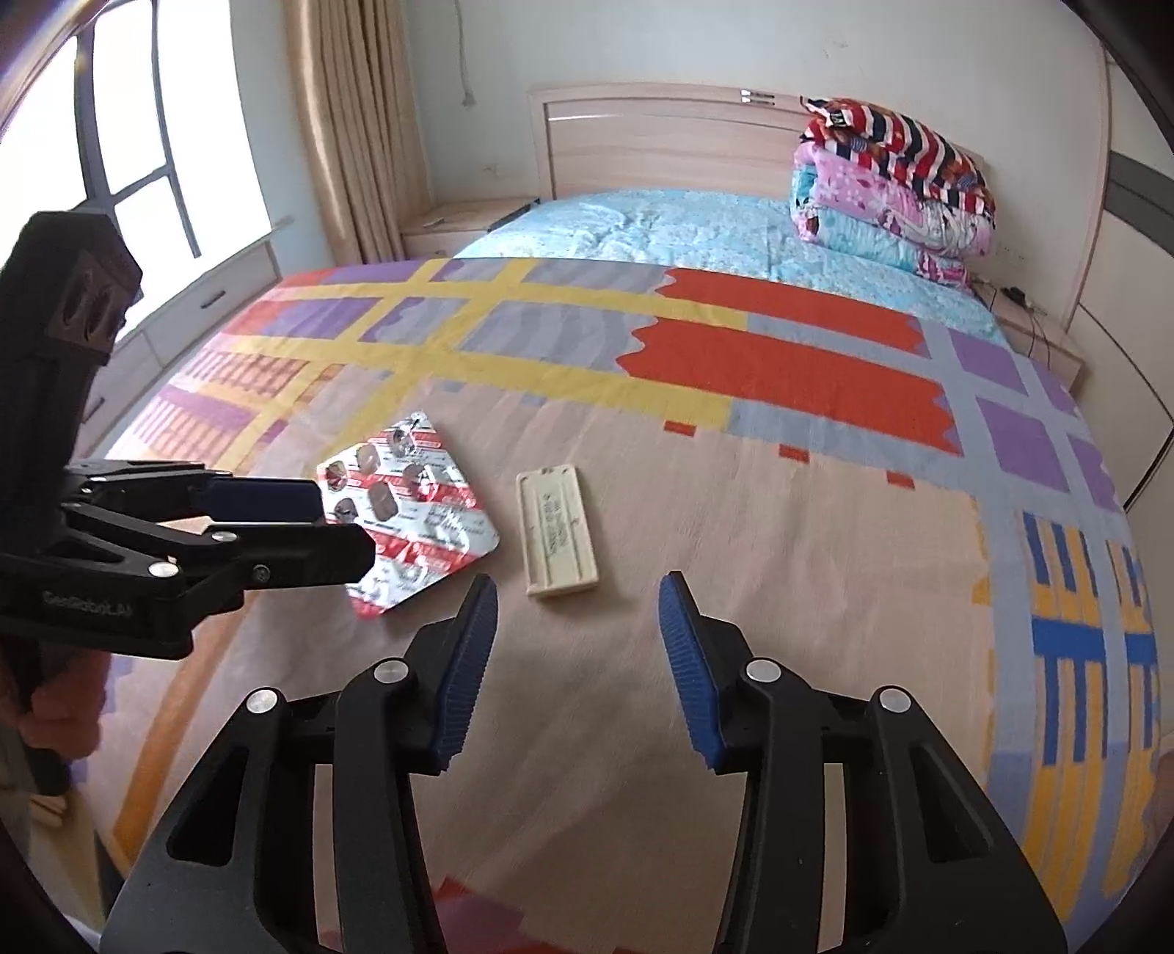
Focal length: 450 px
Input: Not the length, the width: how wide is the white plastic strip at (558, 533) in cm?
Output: 2.4 cm
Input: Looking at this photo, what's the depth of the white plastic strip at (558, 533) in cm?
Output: 15.9 cm
